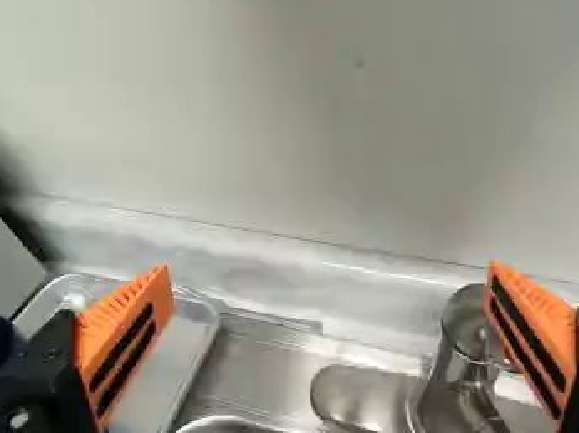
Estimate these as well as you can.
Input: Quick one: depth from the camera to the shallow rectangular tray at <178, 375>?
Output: roughly 45.0 centimetres
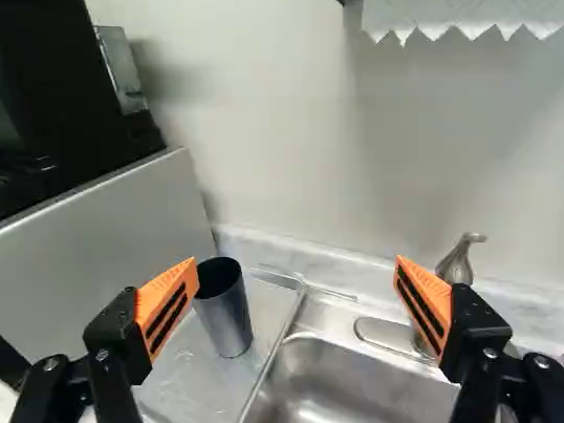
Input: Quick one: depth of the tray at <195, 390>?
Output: roughly 42.0 centimetres
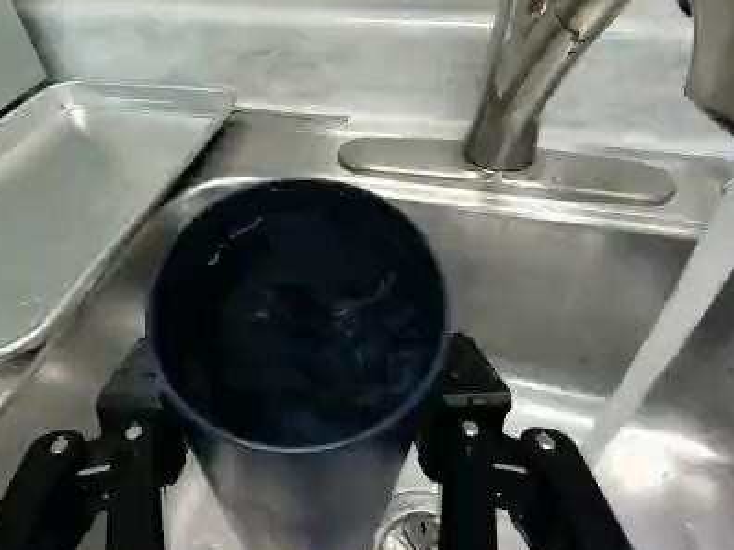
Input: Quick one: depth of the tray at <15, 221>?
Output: roughly 31.9 centimetres
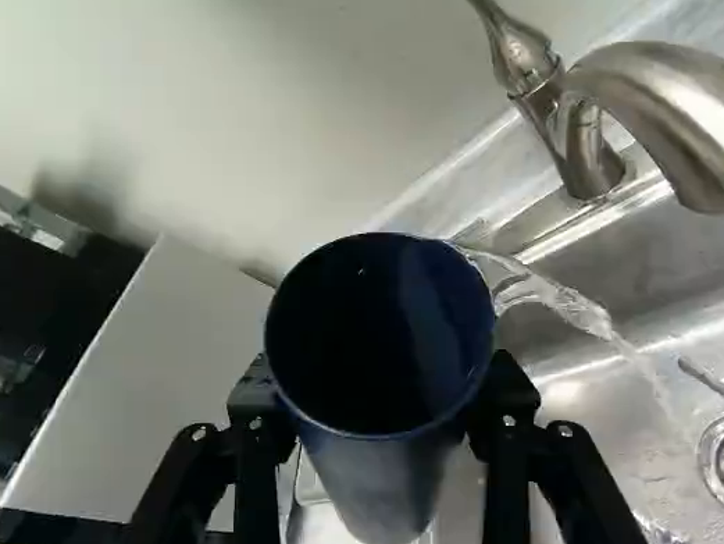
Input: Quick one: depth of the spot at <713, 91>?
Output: roughly 12.0 centimetres
